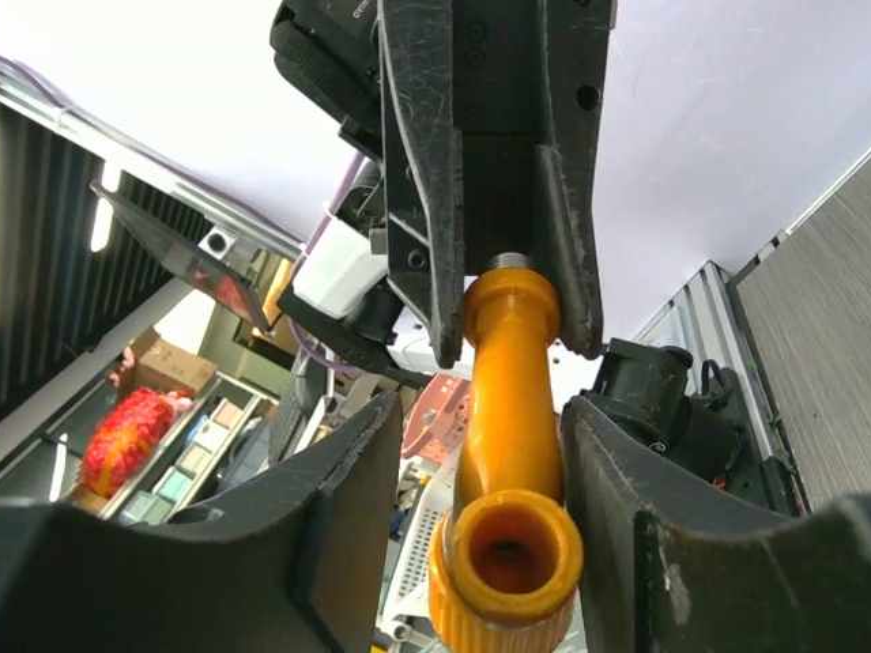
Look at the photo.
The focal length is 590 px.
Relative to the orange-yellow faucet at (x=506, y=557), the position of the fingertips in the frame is higher.
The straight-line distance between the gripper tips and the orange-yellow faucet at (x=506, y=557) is 5.7 cm.
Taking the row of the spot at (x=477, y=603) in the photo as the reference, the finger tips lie above it.
